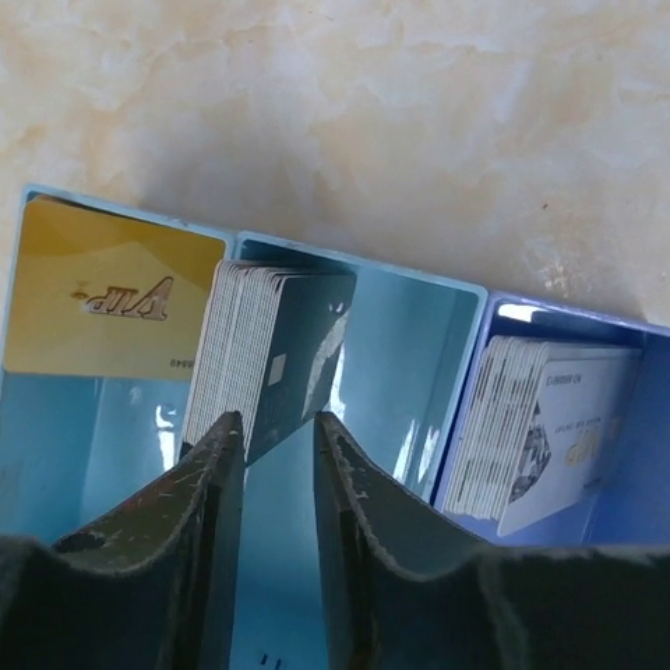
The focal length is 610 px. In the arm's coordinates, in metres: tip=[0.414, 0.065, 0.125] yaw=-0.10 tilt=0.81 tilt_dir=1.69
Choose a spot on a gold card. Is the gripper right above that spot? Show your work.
Gold card: at (110, 289)
Spot straight below the gripper: (335, 373)
Offset right in the picture ~ -0.068 m
Offset up in the picture ~ 0.032 m
Picture right, in the arm's axes = (cos(yaw), sin(yaw)) = (cos(-0.10), sin(-0.10)) = (0.995, -0.100)
Picture up, in the arm's axes = (-sin(yaw), cos(yaw)) = (0.100, 0.995)
Move = offset right * picture right + offset up * picture up = -0.068 * (0.995, -0.100) + 0.032 * (0.100, 0.995) = (-0.064, 0.039) m
Goal = tip + move = (0.414, 0.065) + (-0.064, 0.039) = (0.350, 0.104) m
Distance to move = sqrt((-0.064)**2 + 0.039**2) = 0.075 m
Lined up (within 0.02 m)? 0.075 >= 0.02, so no
